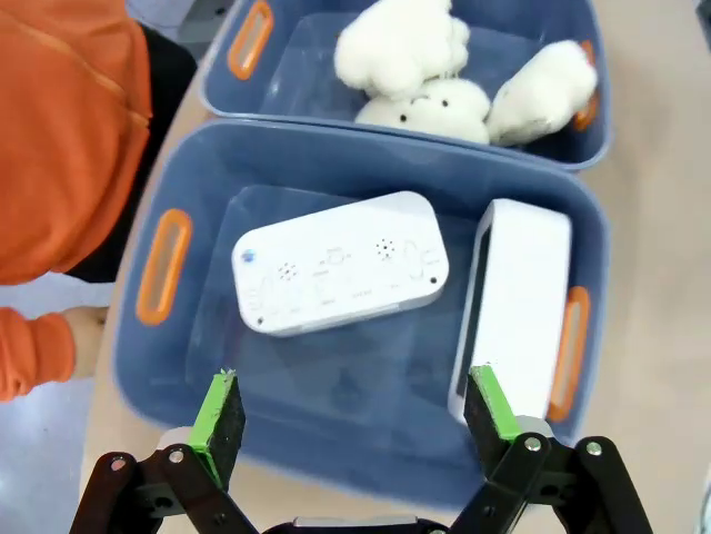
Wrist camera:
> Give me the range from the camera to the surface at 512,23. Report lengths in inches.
It's about 12.1 in away.
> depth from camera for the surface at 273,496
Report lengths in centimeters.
28.3 cm, roughly.
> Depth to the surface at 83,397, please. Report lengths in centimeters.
The camera is 126.7 cm from the surface at 83,397.
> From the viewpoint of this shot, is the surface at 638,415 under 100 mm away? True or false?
False.
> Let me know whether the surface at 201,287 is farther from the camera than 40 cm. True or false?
False.
